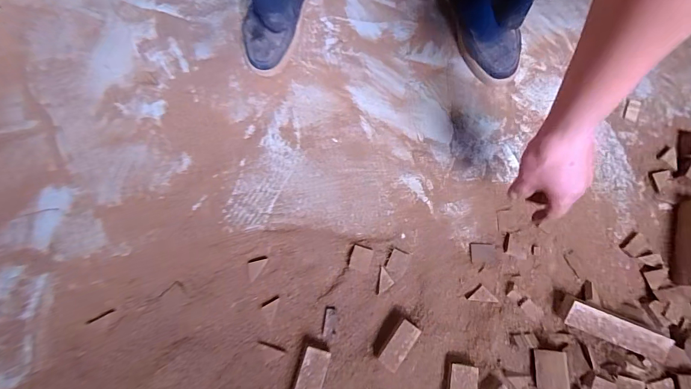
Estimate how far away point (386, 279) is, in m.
0.520
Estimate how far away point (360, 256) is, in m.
0.529
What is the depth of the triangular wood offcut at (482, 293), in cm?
51.8
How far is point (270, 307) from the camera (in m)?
0.520
